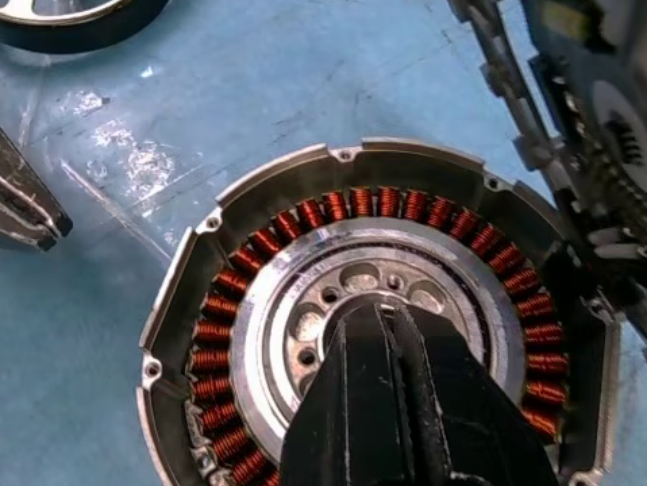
**Camera-to-motor housing at [284, 336] range? No need to be exact. Reply in plain English.**
Its depth is about 11cm.

**does the spot at pixel [426, 149] exceed 20cm in distance from the camera**
No

**Find the real distance, not the image one, between the spot at pixel [165, 62] and the motor housing at [284, 336]. No need to be exact. Reply in plain English.**
Roughly 11cm in a straight line.

**whether the spot at pixel [165, 62] is farther from the viewer than the spot at pixel [354, 398]**
Yes

**I'm trying to figure out if the spot at pixel [79, 384] or the spot at pixel [443, 116] is closer to the camera. Which? Reply in plain English.**
The spot at pixel [79, 384] is closest.

**The spot at pixel [128, 192] to the spot at pixel [426, 149], how far? No need to be exact. Reply in plain English.**
About 9cm, straight-line.

**The spot at pixel [242, 323] or the spot at pixel [128, 192]: which one is farther away from the camera? Reply in plain English.**
The spot at pixel [128, 192], by depth.

